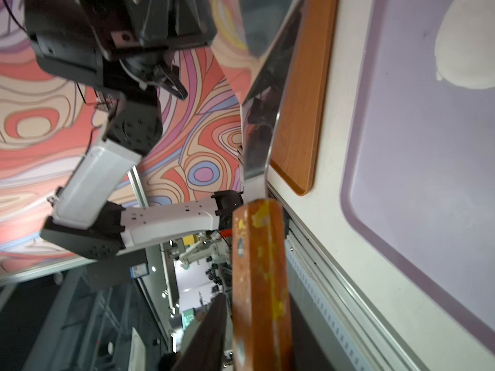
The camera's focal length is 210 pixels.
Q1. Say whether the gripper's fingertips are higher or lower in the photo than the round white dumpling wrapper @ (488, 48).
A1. lower

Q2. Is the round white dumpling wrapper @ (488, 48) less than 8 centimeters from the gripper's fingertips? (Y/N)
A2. N

